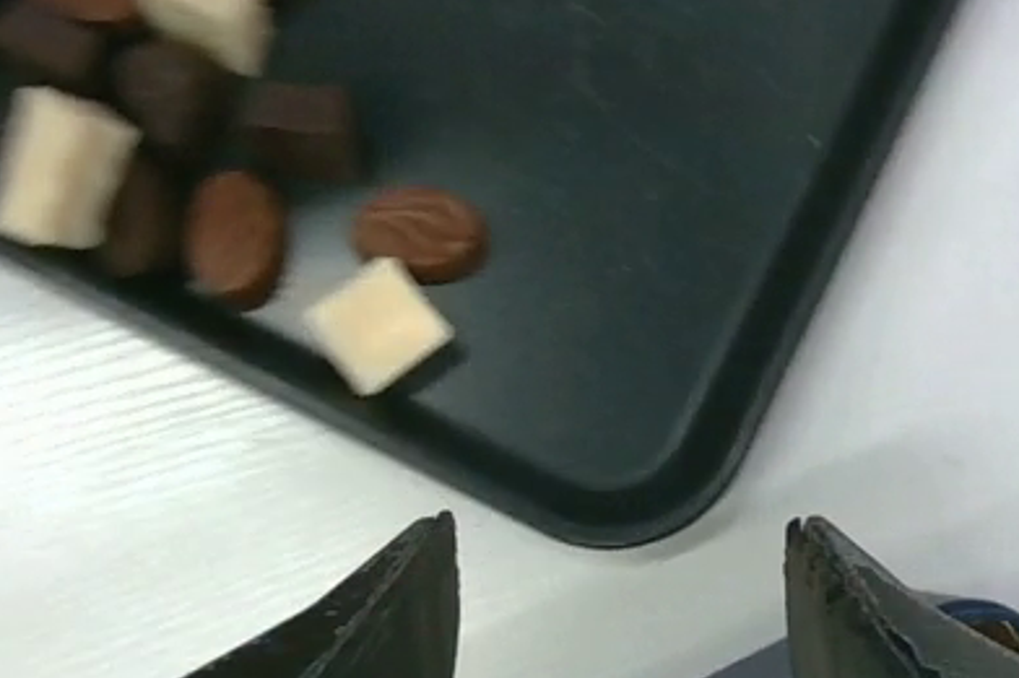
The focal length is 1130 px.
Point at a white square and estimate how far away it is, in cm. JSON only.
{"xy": [380, 331], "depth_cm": 28.6}
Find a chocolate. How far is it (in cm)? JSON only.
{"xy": [419, 227], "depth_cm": 29.2}
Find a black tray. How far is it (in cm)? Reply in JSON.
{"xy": [625, 16], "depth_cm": 32.0}
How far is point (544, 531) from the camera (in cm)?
28.1
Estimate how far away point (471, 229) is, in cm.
29.4
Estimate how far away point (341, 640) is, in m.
0.098
